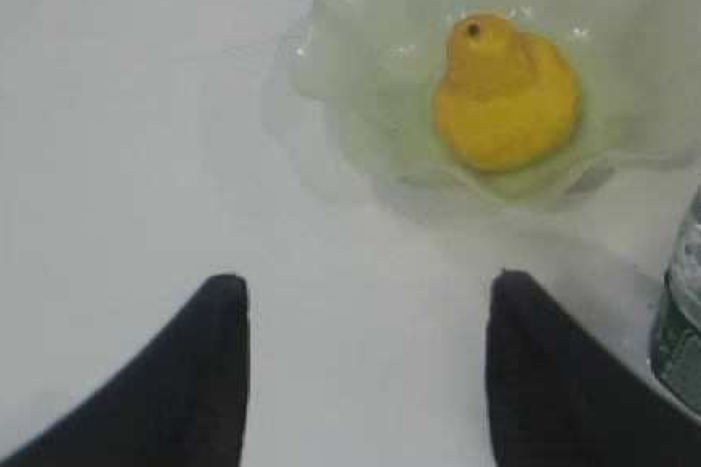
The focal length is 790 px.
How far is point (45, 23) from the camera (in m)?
0.557
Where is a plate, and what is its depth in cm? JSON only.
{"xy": [368, 52], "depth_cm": 46.4}
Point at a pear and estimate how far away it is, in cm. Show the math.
Pixel: (504, 98)
Edge pixels: (444, 72), (570, 132)
Size in the image = sqrt((570 - 444)^2 + (132 - 72)^2) = 140 px
True size ≈ 7.0 cm
Depth = focal length * true size / size in the image = 790 * 7.0 / 140 = 39.5 cm
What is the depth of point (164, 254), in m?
0.412
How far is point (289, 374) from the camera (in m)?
0.359
